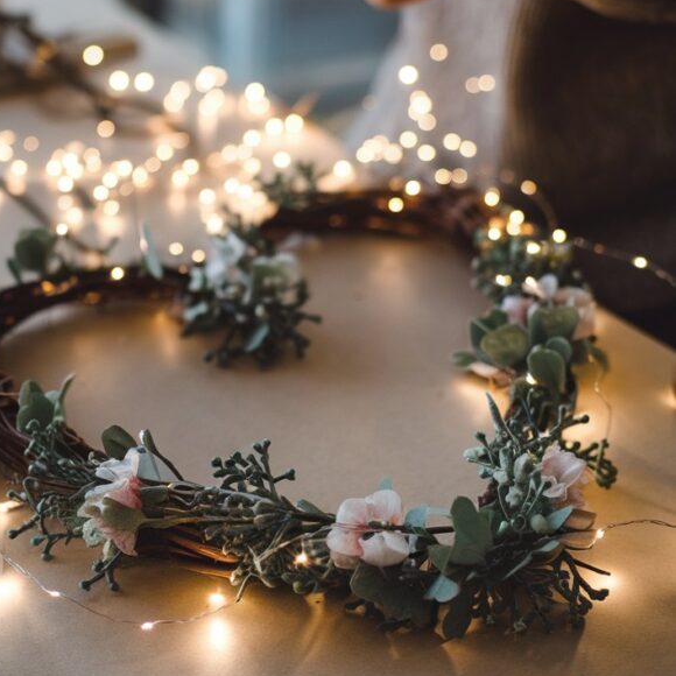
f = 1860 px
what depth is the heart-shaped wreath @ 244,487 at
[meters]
0.879 m

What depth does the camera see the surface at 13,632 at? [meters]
0.854 m

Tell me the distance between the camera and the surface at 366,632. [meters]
0.863 m

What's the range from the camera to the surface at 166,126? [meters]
1.295 m

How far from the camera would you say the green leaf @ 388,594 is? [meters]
0.850 m

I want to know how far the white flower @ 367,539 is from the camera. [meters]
0.853 m

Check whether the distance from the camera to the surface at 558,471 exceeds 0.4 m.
yes

